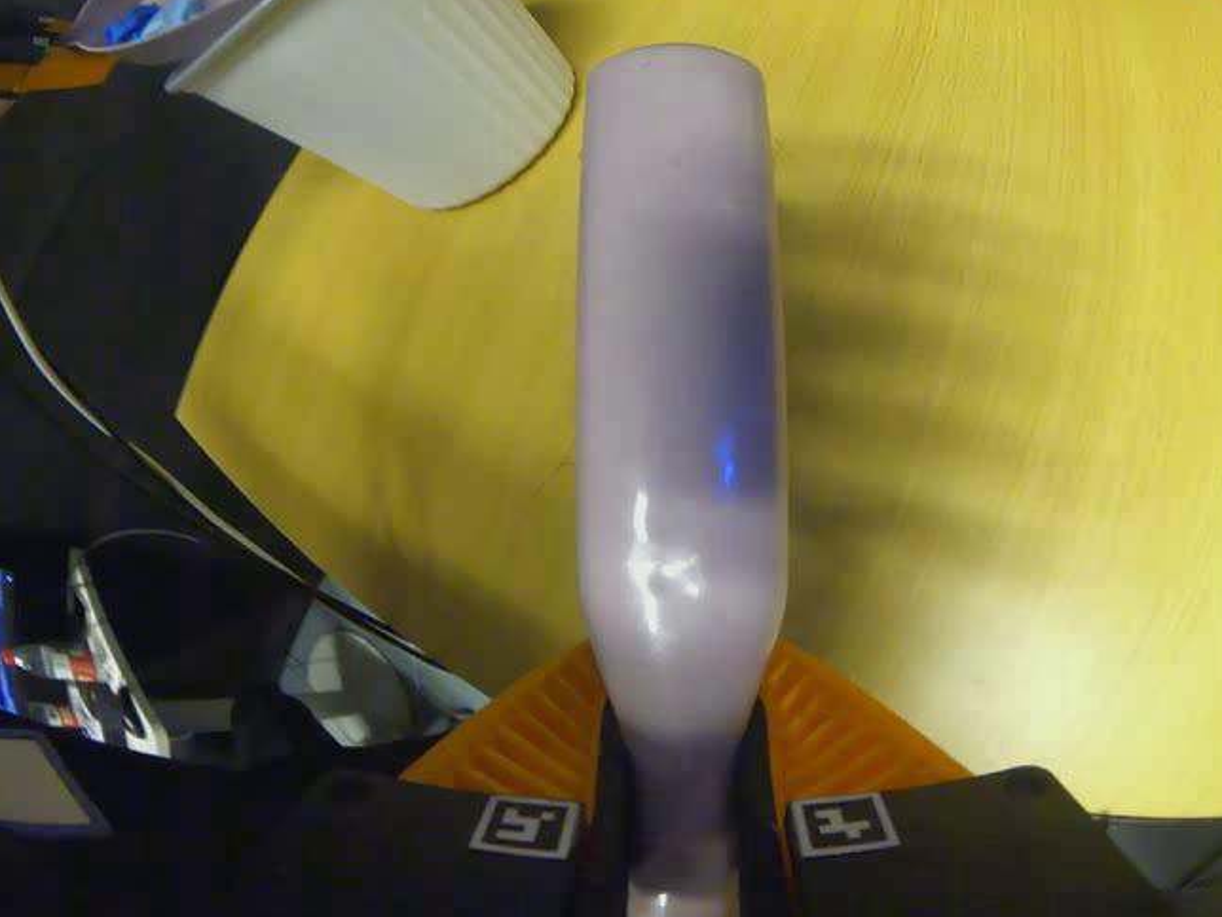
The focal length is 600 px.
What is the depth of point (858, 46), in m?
0.277
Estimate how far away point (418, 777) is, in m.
0.076
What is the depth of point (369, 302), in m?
0.368
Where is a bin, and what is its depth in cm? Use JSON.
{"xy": [391, 59], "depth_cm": 21.4}
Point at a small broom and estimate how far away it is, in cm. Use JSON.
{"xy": [676, 374], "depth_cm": 9.2}
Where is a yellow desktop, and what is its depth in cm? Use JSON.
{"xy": [1065, 374], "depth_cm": 22.0}
